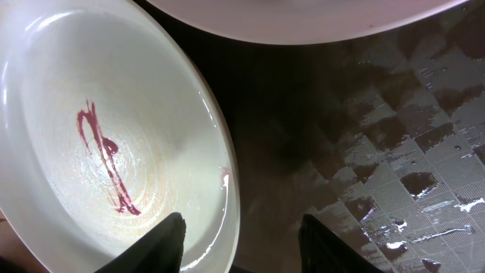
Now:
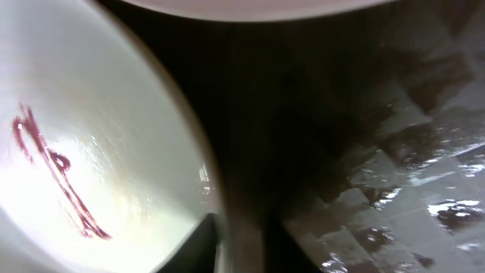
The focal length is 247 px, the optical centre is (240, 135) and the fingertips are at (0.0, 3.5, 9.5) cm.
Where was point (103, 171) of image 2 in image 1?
[143, 156]
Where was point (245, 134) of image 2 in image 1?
[266, 126]
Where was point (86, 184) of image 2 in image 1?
[128, 167]
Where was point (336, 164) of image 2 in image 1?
[334, 148]
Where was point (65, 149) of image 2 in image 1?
[116, 138]
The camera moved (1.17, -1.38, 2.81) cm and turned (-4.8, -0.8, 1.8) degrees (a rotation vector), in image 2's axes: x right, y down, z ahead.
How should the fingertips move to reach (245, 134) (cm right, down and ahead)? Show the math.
Match in image 1: (266, 126)
Lens distortion: small
Without the rotation = (266, 126) rotated by (4.8, 0.8, -1.8) degrees = (269, 104)
Disparity in y = 104 − 134 = -30 px
Pixels from centre = 104 − 135 = -31 px
Depth = (focal length × move down − pixels from centre × move ahead) ÷ disparity = (247 × (-1.38) − (-31) × 2.81) ÷ (-30) = (-340.86 − (-87.11)) ÷ (-30) = -253.75 ÷ (-30) = 8.5 cm
Right of the camera = (x − centre x) × depth ÷ focal length = (245 − 240) × 8.5 ÷ 247 = 0.2 cm
Down from the camera = (y − centre y) × depth ÷ focal length = (134 − 135) × 8.5 ÷ 247 = 0.0 cm
From the fingertips = (right, down, depth) − fingertips = (0.2, 0.0, 8.5) − (0.0, 3.5, 9.5) = (0.2, -3.5, -1.0) cm
Between the fingers? no
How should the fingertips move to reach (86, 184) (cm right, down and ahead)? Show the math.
Match in image 1: (128, 167)
Lens distortion: small
Without the rotation = (128, 167) rotated by (4.8, 0.8, -1.8) degrees = (134, 149)
Disparity in x = 134 − 86 = 48 px
Pixels from centre = 134 − 240 = -106 px
Depth = (focal length × move right − pixels from centre × move ahead) ÷ disparity = (247 × 1.17 − (-106) × 2.81) ÷ 48 = (288.99 − (-297.86)) ÷ 48 = 586.85 ÷ 48 = 12.2 cm
Right of the camera = (x − centre x) × depth ÷ focal length = (86 − 240) × 12.2 ÷ 247 = -7.6 cm
Down from the camera = (y − centre y) × depth ÷ focal length = (184 − 135) × 12.2 ÷ 247 = 2.4 cm
From the fingertips = (right, down, depth) − fingertips = (-7.6, 2.4, 12.2) − (0.0, 3.5, 9.5) = (-7.6, -1.1, 2.7) cm
Between the fingers? no
